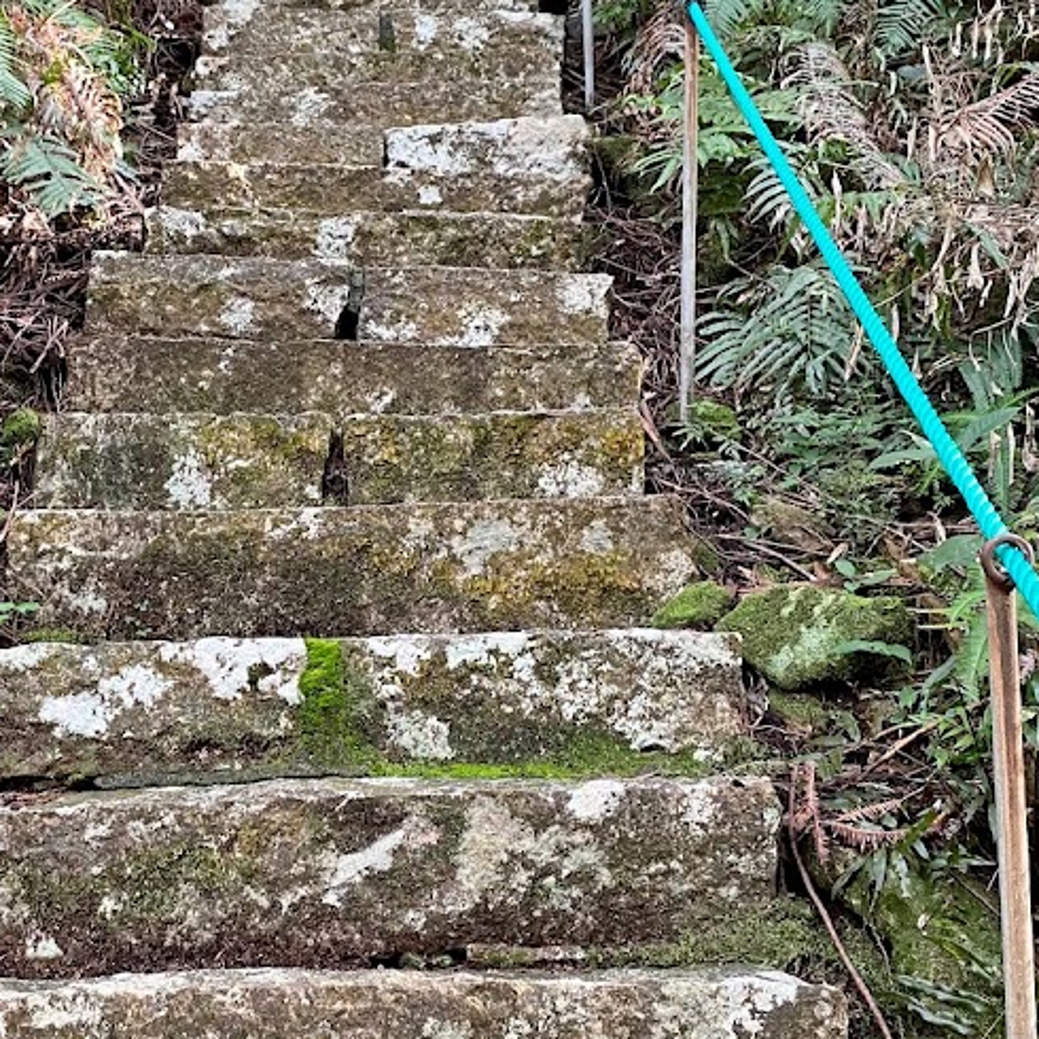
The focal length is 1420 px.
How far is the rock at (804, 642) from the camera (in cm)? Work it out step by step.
Endpoints: (738, 647), (910, 615)
Real span ≈ 32.8 cm
Span in the image = sqrt((910 - 738)^2 + (647 - 615)^2) = 175 px
Distance = focal length * real span / span in the image = 1420 * 32.8 / 175 = 266.1 cm
